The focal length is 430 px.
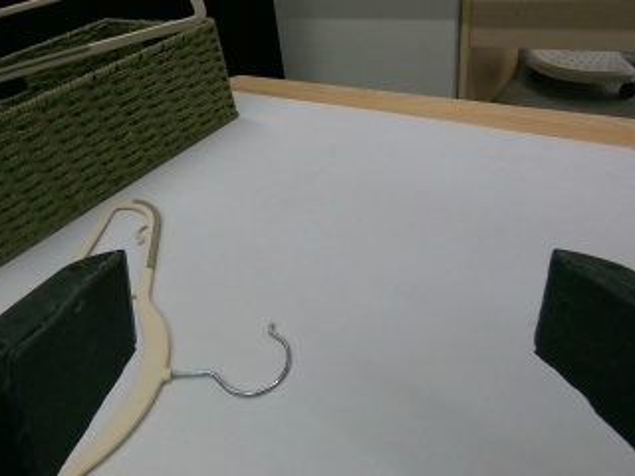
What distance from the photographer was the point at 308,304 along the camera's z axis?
11.76 inches

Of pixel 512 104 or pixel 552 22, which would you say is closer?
pixel 552 22

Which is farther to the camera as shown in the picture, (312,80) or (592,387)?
(312,80)

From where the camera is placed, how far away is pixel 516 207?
343mm

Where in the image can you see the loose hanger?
[143, 298]

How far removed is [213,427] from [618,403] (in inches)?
8.33

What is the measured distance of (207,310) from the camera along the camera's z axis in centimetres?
30.8

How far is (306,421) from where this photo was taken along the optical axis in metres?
0.234

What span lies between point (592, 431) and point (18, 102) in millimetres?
709

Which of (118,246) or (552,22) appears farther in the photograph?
(552,22)

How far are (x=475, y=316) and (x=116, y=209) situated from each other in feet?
1.152

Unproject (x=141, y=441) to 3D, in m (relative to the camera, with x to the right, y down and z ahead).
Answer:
(-0.100, 0.115, 0.238)

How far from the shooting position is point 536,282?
0.933 ft

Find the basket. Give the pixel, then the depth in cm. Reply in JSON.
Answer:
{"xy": [56, 149], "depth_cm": 39.6}

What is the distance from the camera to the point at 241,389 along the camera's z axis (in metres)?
0.256

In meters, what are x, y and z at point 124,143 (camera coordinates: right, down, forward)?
(-0.206, -0.100, 0.447)

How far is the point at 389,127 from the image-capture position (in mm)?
474

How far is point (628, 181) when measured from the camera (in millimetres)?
345

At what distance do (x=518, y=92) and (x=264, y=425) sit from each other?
1893mm
